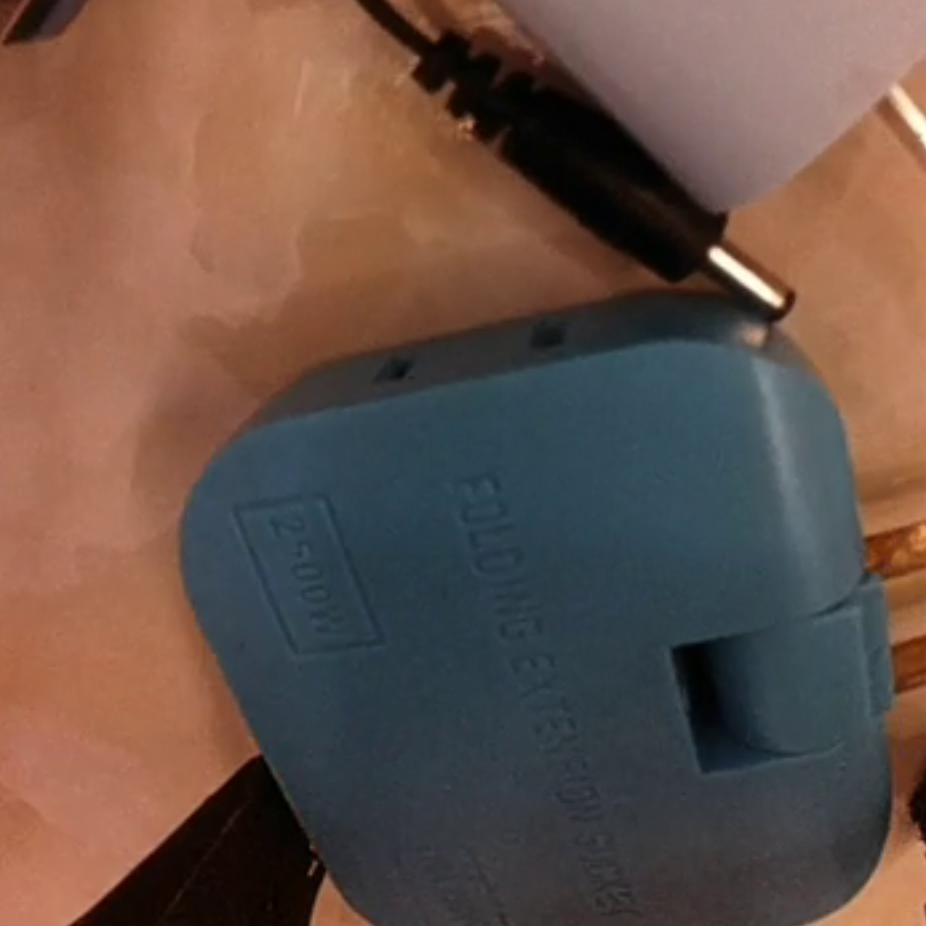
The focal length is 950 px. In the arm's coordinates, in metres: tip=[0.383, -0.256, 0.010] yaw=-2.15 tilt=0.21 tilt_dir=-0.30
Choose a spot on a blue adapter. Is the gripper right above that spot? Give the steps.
Blue adapter: at (537, 601)
Spot straight below the gripper: (614, 801)
Offset right in the picture ≈ -0.005 m
Offset up in the picture ≈ 0.035 m
Picture right, in the arm's axes = (cos(yaw), sin(yaw)) = (cos(-2.15), sin(-2.15)) = (-0.547, -0.837)
Picture up, in the arm's axes = (-sin(yaw), cos(yaw)) = (0.837, -0.547)
Move = offset right · picture right + offset up · picture up = -0.005 · (-0.547, -0.837) + 0.035 · (0.837, -0.547) = (0.032, -0.015) m
Target = tip + move = (0.383, -0.256) + (0.032, -0.015) = (0.415, -0.271) m
Distance to move = √(0.032² + (-0.015)²) = 0.035 m
Lined up (within 0.02 m)? 0.035 ≥ 0.02, so no
